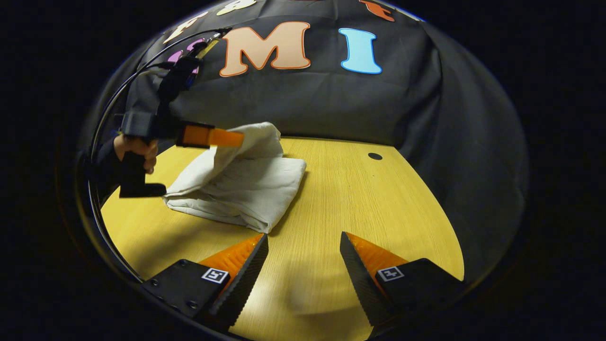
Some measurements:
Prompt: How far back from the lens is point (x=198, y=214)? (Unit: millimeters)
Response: 259 millimeters

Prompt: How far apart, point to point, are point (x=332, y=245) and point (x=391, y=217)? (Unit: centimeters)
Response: 15.1 centimeters

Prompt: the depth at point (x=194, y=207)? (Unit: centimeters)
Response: 26.6 centimeters

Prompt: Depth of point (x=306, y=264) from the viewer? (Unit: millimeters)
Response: 193 millimeters

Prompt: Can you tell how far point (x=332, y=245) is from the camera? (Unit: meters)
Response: 0.225 meters

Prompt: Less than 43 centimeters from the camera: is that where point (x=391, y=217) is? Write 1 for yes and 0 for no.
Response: 1

